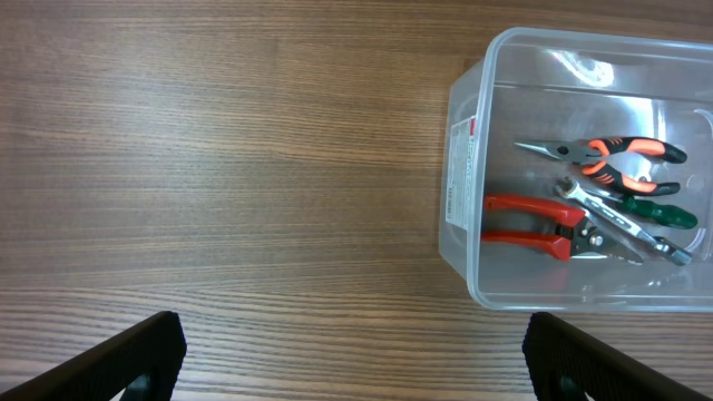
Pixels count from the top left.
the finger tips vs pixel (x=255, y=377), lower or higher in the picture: higher
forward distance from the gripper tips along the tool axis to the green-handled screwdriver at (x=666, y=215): 23.2 centimeters
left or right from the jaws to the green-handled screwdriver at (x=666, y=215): right
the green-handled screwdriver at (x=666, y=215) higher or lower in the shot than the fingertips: higher
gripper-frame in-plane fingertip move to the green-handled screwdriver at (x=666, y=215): right 29.7 centimeters and down 9.2 centimeters
